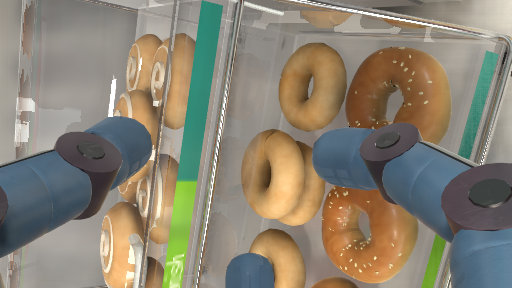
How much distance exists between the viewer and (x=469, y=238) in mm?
69

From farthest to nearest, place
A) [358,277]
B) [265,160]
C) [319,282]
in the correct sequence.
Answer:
[265,160], [319,282], [358,277]

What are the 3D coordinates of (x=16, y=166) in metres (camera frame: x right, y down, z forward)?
(-0.049, 0.005, 0.082)

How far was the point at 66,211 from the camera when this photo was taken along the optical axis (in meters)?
0.087

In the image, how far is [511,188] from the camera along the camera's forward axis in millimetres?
72

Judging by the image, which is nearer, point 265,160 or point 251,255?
point 251,255

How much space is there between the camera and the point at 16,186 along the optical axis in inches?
3.02

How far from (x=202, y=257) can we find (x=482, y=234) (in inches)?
10.31

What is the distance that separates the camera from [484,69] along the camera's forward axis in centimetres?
26.9

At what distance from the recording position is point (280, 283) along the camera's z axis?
0.428 metres

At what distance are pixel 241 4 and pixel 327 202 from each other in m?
0.196

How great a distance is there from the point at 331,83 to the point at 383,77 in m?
0.067

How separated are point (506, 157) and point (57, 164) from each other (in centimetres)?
31.9

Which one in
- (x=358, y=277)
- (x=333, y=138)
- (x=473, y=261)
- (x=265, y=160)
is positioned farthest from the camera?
(x=265, y=160)

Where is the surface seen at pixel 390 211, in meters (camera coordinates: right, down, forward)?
(0.106, 0.053, 0.311)

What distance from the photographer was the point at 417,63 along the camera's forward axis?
0.972 feet

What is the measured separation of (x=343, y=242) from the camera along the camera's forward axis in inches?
13.84

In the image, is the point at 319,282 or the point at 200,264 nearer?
the point at 200,264

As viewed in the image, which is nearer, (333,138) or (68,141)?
(68,141)

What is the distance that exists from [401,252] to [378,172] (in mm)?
234

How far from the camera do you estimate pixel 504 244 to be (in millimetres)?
63

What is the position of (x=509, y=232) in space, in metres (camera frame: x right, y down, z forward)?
(0.042, 0.015, 0.065)
